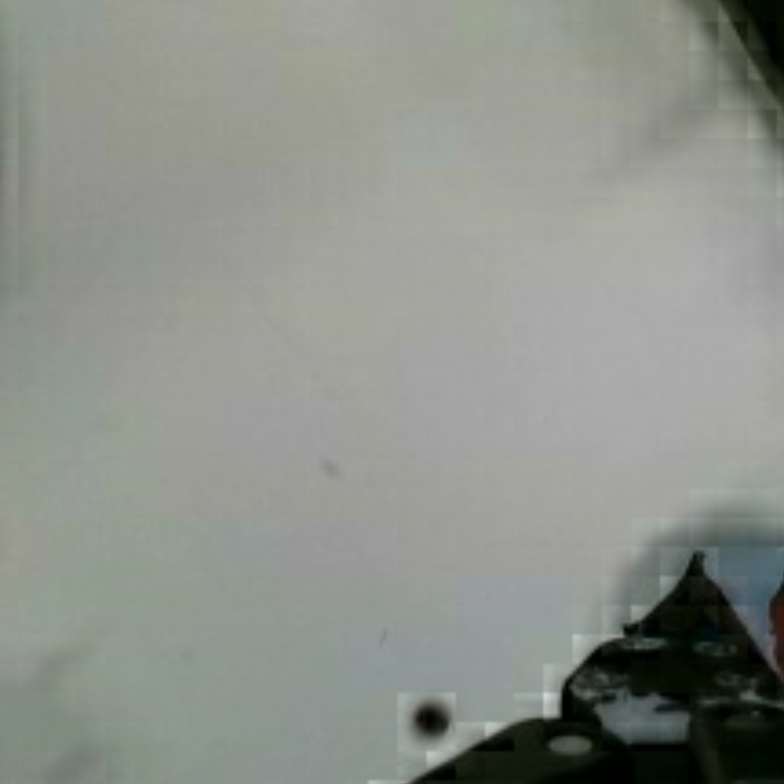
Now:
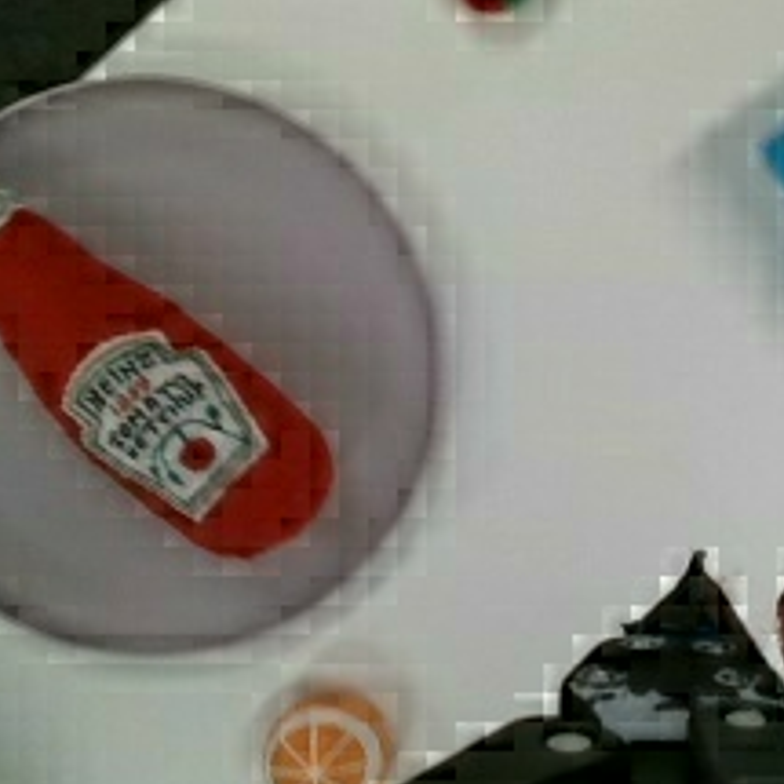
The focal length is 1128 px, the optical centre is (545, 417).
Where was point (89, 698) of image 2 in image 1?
out of view
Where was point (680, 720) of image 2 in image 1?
on the gripper
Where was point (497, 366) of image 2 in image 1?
out of view
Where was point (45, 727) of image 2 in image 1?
out of view
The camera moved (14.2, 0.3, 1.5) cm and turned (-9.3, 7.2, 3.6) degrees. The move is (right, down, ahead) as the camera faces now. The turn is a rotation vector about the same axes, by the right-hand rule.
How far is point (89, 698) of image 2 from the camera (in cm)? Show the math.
Same point in image 1: out of view, so can't triangulate
Depth by eye ≈ 50.5 cm
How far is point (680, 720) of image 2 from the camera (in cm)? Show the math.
Same point in image 1: it moves with the camera, so can't triangulate
Depth by eye ≈ 11.2 cm
